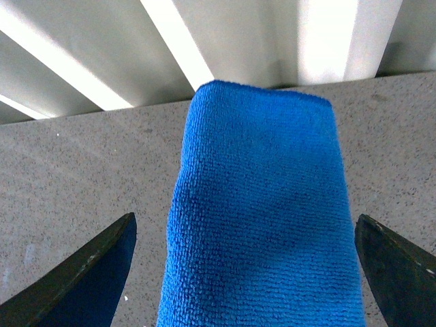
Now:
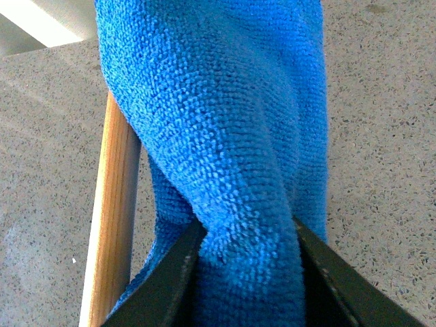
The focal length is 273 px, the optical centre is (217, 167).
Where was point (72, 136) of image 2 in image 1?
[125, 188]
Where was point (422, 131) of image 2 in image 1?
[421, 200]
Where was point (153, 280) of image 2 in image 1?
on the gripper
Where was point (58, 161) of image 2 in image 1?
[112, 210]
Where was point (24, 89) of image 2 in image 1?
[84, 145]
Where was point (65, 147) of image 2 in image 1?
[119, 197]
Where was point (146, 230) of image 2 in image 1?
hidden
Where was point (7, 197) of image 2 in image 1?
[67, 239]
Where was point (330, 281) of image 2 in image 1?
on the gripper
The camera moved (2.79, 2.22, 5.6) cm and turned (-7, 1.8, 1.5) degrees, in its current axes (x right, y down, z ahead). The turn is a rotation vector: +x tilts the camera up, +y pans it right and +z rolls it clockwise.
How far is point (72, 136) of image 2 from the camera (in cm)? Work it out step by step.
In image 1: (125, 188)
Lens distortion: small
Without the rotation = (125, 188) rotated by (7, -1.8, -1.5) degrees = (116, 157)
Parallax in x = 116 - 72 = 44 px
Pixels from centre = 116 - 217 = -101 px
Depth = (focal length × move right - pixels from centre × move ahead) / parallax = (273 × 2.79 - (-101) × 5.6) / 44 = (761.67 - (-565.6)) / 44 = 1327.27 / 44 = 30.2 cm
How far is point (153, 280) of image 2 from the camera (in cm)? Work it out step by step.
In image 1: it moves with the camera, so can't triangulate
Estimated depth ≈ 6.4 cm
